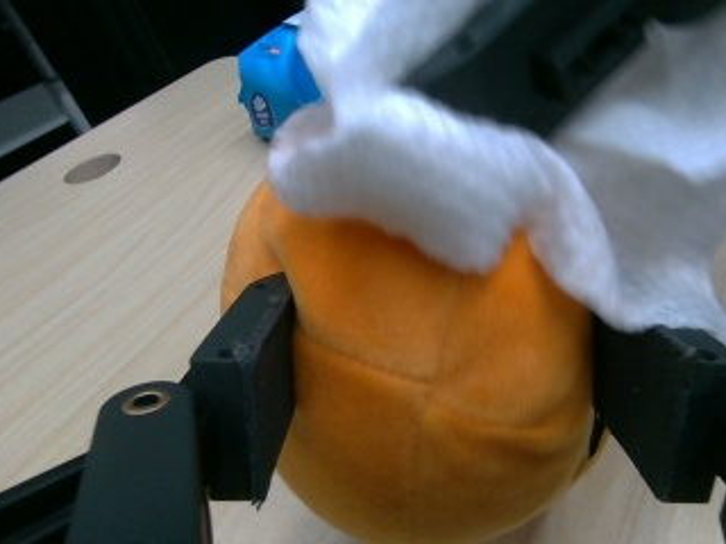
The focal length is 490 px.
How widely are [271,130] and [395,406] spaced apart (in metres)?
0.344

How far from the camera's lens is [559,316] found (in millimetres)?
77

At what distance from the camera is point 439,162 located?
72 millimetres

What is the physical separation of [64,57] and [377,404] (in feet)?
6.863

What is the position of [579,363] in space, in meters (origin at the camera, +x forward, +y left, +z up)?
(0.083, -0.038, -0.016)

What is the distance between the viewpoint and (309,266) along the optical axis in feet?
0.278

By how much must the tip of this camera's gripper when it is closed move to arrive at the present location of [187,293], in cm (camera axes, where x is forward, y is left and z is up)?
(17.7, 11.8, -0.5)

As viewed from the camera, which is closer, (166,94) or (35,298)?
(35,298)

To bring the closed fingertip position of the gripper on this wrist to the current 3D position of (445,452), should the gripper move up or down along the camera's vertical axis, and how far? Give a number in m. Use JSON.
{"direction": "down", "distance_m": 0.021}

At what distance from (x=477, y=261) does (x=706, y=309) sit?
3.7cm

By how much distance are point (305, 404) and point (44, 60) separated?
6.845 ft

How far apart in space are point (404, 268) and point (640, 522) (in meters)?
0.136

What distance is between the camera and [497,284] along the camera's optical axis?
0.243 ft

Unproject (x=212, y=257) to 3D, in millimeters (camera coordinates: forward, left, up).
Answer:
(310, 92, 9)

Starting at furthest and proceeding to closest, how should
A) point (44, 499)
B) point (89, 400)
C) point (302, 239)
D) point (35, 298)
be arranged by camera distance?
1. point (35, 298)
2. point (89, 400)
3. point (302, 239)
4. point (44, 499)

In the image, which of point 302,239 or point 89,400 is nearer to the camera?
point 302,239

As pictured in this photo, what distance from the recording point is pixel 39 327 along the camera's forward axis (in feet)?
0.973

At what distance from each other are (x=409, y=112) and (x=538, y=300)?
3.5cm

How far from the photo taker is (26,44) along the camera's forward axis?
169.8cm

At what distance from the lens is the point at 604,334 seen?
8.3cm

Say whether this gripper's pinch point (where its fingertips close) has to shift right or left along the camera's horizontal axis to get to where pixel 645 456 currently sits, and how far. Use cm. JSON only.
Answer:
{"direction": "right", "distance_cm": 2.7}

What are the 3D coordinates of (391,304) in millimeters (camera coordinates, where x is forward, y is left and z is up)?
(79, -5, -5)

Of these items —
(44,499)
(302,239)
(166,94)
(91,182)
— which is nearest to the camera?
(44,499)

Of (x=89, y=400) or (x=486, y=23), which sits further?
(x=89, y=400)

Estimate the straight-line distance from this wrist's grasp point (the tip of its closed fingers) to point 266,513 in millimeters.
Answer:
120

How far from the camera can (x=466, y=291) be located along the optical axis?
7.5 cm

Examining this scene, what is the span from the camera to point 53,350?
27.9 cm
